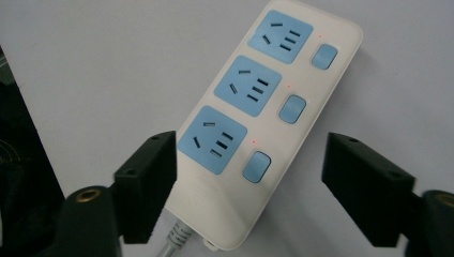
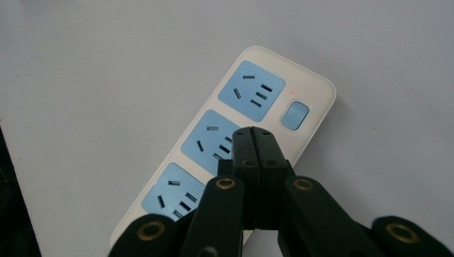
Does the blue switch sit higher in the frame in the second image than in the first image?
yes

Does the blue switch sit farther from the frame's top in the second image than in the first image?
no

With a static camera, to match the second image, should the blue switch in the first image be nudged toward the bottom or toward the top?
toward the top

